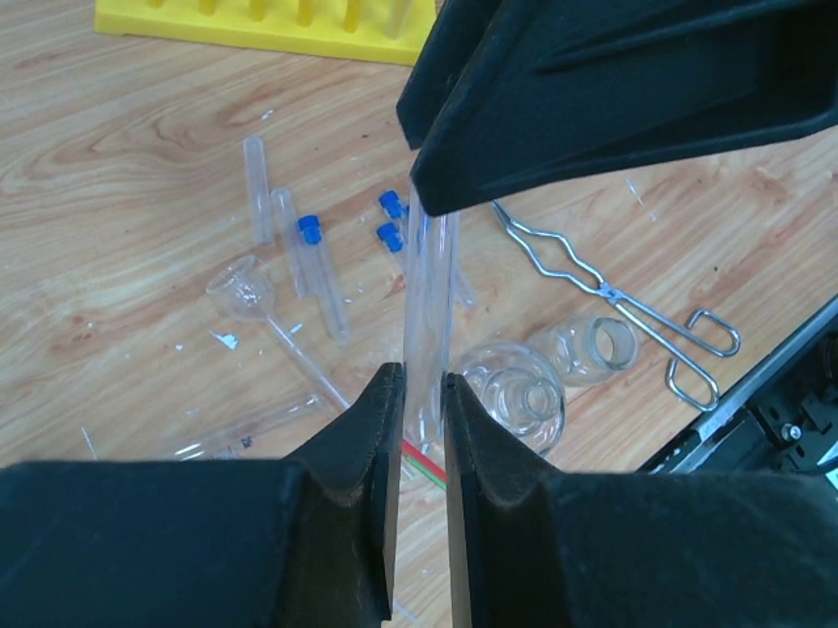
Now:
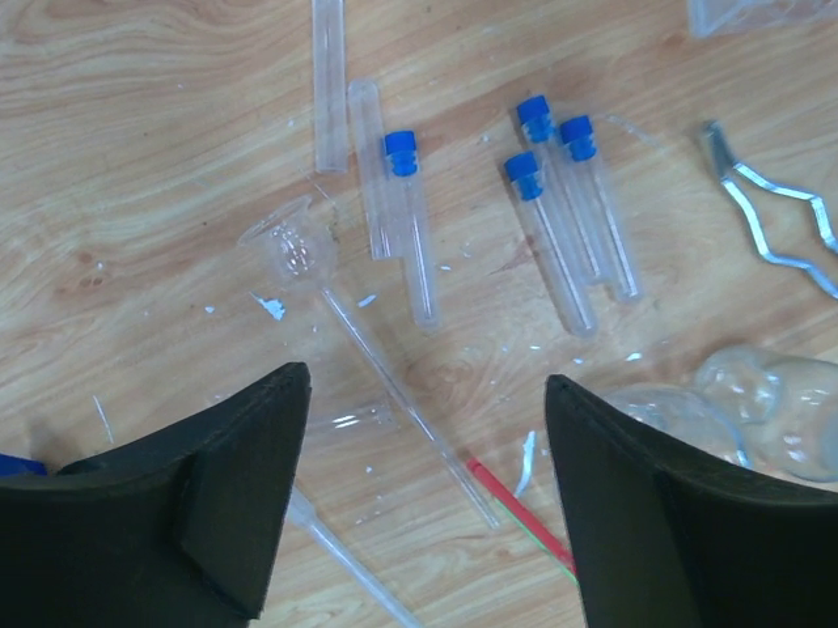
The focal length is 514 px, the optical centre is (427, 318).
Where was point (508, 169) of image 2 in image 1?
[379, 234]
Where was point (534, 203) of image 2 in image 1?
[399, 254]
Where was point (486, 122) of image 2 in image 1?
[361, 209]
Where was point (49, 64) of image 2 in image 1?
[54, 191]
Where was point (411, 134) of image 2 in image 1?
[315, 217]
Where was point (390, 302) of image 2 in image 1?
[313, 327]
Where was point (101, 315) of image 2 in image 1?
[90, 362]
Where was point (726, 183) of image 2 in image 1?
[510, 232]
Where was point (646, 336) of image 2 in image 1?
[485, 330]
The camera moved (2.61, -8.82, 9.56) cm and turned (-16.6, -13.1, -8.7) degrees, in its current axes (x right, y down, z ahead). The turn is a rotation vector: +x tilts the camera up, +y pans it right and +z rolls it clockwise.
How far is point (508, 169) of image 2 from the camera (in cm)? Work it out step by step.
Same point in image 1: (379, 234)
Lens distortion: small
Without the rotation = (379, 234) rotated by (16.6, 13.1, 8.7) degrees = (526, 69)
Shift in y = 69 − 169 = -100 px
Pixels from centre = 69 − 318 = -249 px
Depth = (focal length × move down − pixels from centre × move ahead) ÷ shift = (514 × (-8.82) − (-249) × 9.56) ÷ (-100) = (-4533.48 − (-2380.44)) ÷ (-100) = -2153.04 ÷ (-100) = 21.5 cm
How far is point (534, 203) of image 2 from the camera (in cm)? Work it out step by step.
Same point in image 1: (399, 254)
Lens distortion: small
Without the rotation = (399, 254) rotated by (16.6, 13.1, 8.7) degrees = (544, 95)
Shift in y = 95 − 203 = -108 px
Pixels from centre = 95 − 318 = -223 px
Depth = (focal length × move down − pixels from centre × move ahead) ÷ shift = (514 × (-8.82) − (-223) × 9.56) ÷ (-108) = (-4533.48 − (-2131.88)) ÷ (-108) = -2401.6 ÷ (-108) = 22.2 cm
